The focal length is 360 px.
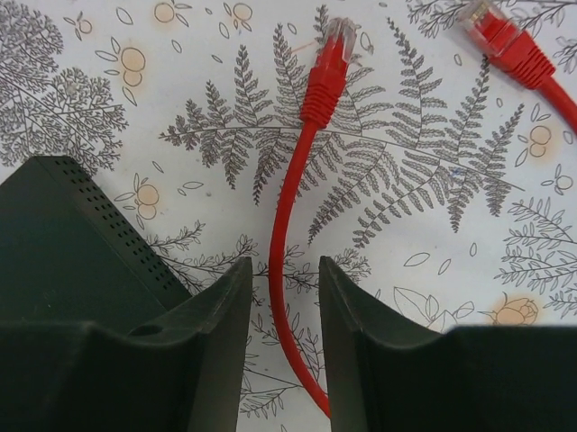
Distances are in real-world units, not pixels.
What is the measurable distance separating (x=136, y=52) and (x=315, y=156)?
91 millimetres

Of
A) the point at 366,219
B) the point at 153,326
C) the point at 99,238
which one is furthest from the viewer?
the point at 366,219

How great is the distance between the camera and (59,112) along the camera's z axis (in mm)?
160

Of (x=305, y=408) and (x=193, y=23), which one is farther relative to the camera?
(x=305, y=408)

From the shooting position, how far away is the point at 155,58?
0.15 metres

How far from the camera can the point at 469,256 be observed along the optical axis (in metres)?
0.16

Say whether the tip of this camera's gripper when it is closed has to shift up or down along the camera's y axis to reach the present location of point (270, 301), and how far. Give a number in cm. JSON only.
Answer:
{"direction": "down", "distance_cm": 1.9}

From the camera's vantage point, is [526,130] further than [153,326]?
Yes

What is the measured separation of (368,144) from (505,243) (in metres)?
0.08

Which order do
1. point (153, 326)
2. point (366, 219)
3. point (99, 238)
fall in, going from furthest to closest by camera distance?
point (366, 219)
point (99, 238)
point (153, 326)

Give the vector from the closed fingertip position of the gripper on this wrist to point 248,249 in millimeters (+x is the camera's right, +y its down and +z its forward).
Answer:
(-18, -5, 18)

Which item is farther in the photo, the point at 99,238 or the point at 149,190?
the point at 149,190

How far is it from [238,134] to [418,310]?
118mm

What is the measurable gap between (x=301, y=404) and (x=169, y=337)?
137 mm

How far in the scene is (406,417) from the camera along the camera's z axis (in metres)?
0.05

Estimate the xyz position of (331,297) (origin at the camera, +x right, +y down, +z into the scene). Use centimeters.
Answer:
(1.3, 2.4, 10.8)

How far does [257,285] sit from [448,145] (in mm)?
108

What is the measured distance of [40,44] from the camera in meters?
0.15

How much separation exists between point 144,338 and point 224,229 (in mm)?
101

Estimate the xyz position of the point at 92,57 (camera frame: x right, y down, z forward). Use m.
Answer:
(-0.087, -0.072, 0.155)

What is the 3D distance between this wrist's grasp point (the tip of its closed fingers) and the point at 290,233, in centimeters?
2.1

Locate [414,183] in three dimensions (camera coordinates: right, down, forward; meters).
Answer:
(0.056, -0.017, 0.159)

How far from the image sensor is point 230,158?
0.16 m

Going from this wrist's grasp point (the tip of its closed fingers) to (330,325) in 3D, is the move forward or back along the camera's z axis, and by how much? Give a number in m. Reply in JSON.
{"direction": "back", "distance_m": 0.037}

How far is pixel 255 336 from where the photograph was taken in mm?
174

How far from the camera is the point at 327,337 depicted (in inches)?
4.65

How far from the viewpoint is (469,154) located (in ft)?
0.51
